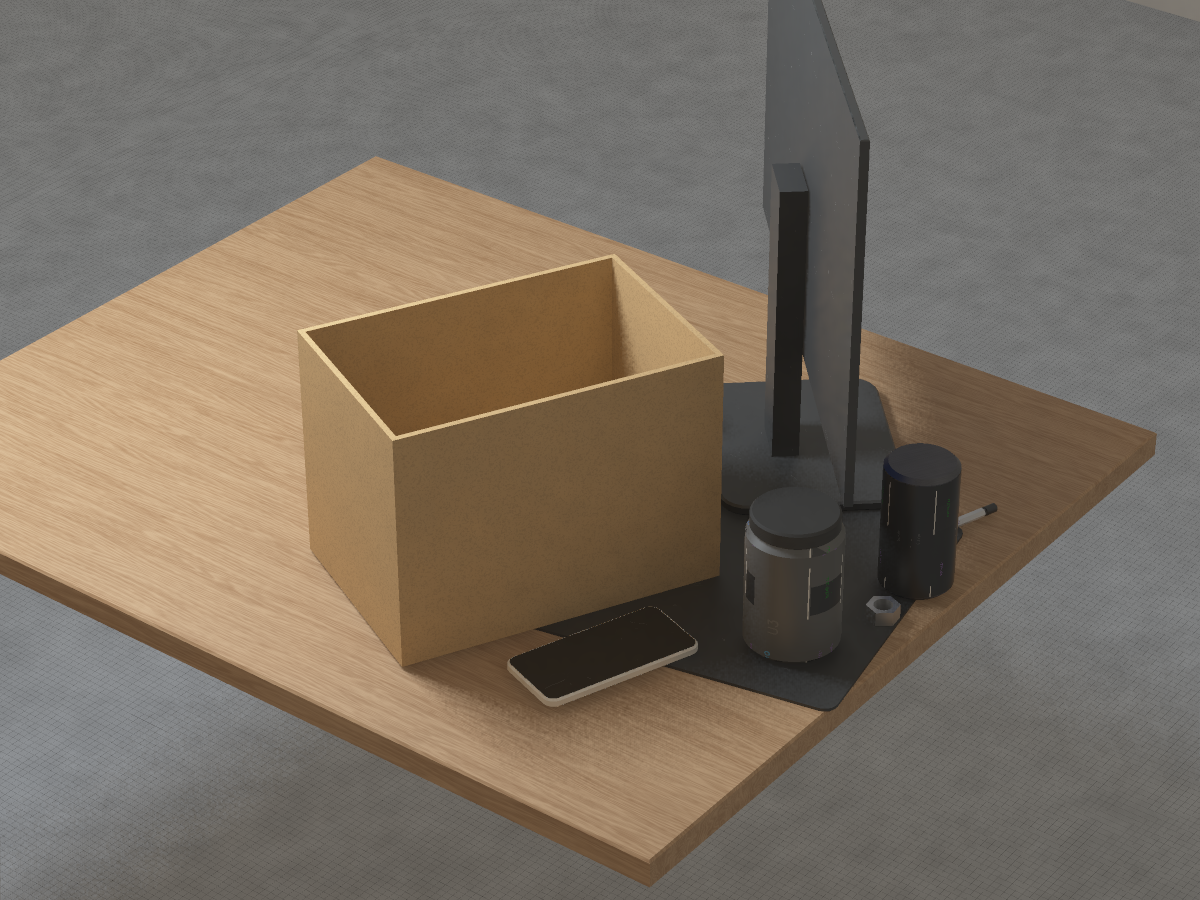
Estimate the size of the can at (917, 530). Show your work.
Actual size ≈ 13.5 cm
Edges: (913, 599), (924, 443)
Size in pixels = sqrt((924 - 913)^2 + (599 - 443)^2) = 156 px
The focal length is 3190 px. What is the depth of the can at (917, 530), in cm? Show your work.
Distance = focal length * actual size / size in pixels = 3190 * 13.5 / 156 = 276.1 cm
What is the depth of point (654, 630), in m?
2.68
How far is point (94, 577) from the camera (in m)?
2.77
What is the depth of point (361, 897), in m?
3.53
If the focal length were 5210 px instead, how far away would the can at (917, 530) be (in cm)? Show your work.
Distance = focal length * actual size / size in pixels = 5210 * 13.5 / 156 = 450.9 cm
